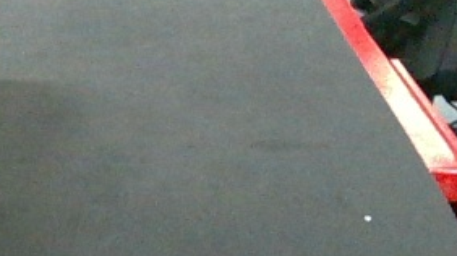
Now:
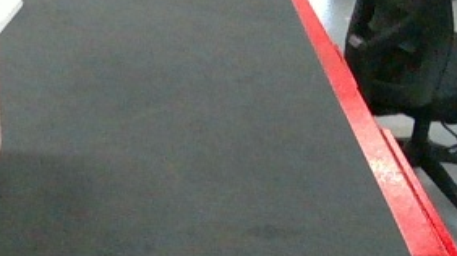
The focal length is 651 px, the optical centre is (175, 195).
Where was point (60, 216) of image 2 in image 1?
[51, 133]
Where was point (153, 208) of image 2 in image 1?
[150, 126]
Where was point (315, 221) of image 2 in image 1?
[323, 137]
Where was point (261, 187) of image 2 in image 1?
[265, 109]
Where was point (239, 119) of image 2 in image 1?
[240, 52]
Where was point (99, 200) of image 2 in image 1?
[93, 119]
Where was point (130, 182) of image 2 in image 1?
[126, 105]
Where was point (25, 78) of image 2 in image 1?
[17, 18]
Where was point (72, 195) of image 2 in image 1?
[63, 115]
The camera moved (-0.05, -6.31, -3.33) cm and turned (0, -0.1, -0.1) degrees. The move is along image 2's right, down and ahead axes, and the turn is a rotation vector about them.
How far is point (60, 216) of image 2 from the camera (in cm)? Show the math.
Same point in image 1: (51, 133)
Lens distortion: small
Corrected for the turn = (51, 133) rotated by (0, 0.1, 0.1) degrees = (52, 133)
Disparity in y = 133 - 216 = -83 px
Pixels from centre = 133 - 195 = -62 px
Depth = (focal length * move down - pixels from centre * move ahead) / disparity = (651 * (-6.31) - (-62) * (-3.33)) / (-83) = (-4107.81 - 206.46) / (-83) = -4314.27 / (-83) = 52.0 cm
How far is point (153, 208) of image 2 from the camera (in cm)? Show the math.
Same point in image 1: (150, 126)
Lens distortion: small
Corrected for the turn = (150, 126) rotated by (0, 0.1, 0.1) degrees = (151, 126)
Disparity in y = 126 - 208 = -82 px
Pixels from centre = 126 - 195 = -69 px
Depth = (focal length * move down - pixels from centre * move ahead) / disparity = (651 * (-6.31) - (-69) * (-3.33)) / (-82) = (-4107.81 - 229.77) / (-82) = -4337.58 / (-82) = 52.9 cm
